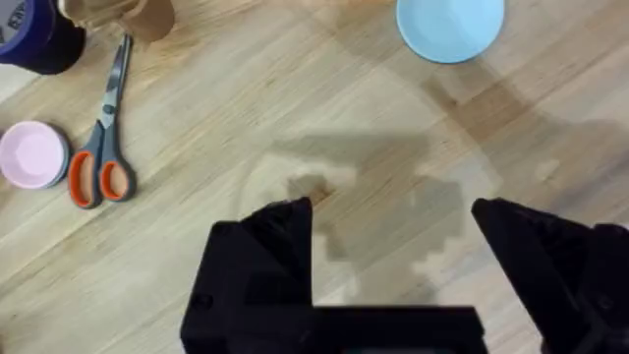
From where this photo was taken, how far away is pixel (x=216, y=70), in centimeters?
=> 41.9
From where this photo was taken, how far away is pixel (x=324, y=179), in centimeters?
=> 40.9
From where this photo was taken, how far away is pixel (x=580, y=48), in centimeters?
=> 38.9
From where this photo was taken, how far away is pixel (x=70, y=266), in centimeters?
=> 43.1
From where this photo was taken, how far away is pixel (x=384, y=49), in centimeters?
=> 40.5
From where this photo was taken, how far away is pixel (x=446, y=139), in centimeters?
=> 39.9
